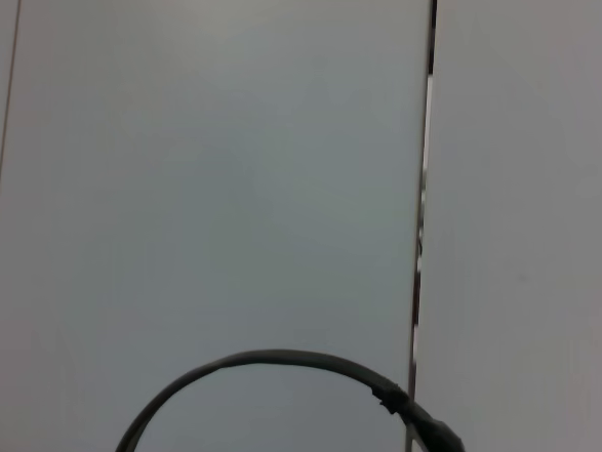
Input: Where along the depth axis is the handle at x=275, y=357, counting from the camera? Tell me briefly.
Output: Looks like 20.0 in.
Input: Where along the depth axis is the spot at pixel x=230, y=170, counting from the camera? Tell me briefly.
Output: Looks like 21.1 in.
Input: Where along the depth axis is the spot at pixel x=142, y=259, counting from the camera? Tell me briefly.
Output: Looks like 21.6 in.
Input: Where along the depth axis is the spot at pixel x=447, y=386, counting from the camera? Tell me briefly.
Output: Looks like 18.6 in.
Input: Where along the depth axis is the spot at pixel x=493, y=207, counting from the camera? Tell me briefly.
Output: Looks like 18.9 in.
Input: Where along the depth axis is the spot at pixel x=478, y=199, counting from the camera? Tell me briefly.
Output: Looks like 19.0 in.
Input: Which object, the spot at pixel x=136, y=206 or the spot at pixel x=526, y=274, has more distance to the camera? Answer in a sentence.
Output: The spot at pixel x=136, y=206 sits farther back.
